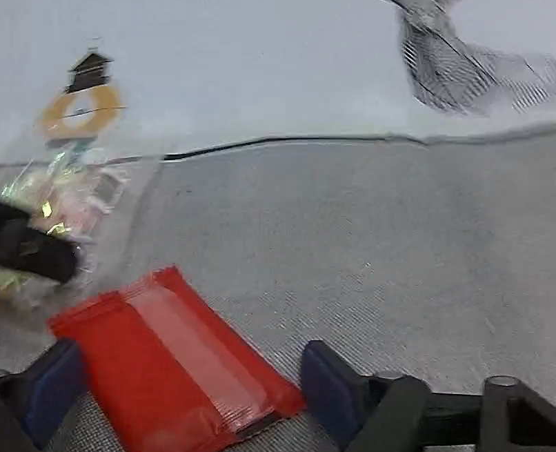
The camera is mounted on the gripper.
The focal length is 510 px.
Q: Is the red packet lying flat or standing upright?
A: Lying flat
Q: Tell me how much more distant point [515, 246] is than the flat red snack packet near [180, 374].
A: 4.5 cm.
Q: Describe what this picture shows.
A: A shiny red packet lies on a grey surface near dark gripper fingers, with a clear plastic bag of colourful contents on the left and a white area behind.
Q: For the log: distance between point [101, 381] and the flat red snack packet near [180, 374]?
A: Around 2.6 cm, point to point.
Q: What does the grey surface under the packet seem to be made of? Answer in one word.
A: Fabric
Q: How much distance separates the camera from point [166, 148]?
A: 28.2 cm.
